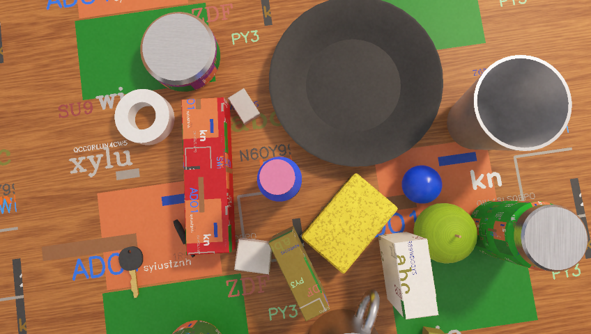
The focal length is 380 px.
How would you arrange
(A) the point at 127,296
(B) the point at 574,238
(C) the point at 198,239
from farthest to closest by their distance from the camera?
(A) the point at 127,296
(C) the point at 198,239
(B) the point at 574,238

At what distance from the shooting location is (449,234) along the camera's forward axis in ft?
1.250

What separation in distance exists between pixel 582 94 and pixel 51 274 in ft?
2.159

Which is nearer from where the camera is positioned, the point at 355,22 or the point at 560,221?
the point at 560,221

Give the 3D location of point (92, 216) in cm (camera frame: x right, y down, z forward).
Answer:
(-23.8, 5.7, 44.3)

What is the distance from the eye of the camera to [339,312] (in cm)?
42.0

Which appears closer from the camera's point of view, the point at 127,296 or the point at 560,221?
the point at 560,221

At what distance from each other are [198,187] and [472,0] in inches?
15.51

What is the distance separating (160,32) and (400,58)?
277 mm

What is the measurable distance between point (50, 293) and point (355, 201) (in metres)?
0.365

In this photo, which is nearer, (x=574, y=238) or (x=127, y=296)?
(x=574, y=238)

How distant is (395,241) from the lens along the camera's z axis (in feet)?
1.227

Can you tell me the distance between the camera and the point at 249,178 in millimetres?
445

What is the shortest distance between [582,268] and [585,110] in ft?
0.606

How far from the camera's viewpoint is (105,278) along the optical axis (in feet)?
1.436

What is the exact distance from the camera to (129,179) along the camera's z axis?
0.446 meters

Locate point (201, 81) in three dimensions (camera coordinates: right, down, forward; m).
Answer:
(-0.107, -0.099, 0.434)

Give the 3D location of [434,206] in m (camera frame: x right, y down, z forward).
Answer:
(0.149, 0.042, 0.406)

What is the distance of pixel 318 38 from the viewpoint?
44.8 centimetres

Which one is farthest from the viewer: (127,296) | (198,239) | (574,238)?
(127,296)

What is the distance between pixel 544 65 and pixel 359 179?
0.205 meters

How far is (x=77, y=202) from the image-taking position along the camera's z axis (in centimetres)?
44.5

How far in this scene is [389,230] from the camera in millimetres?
440
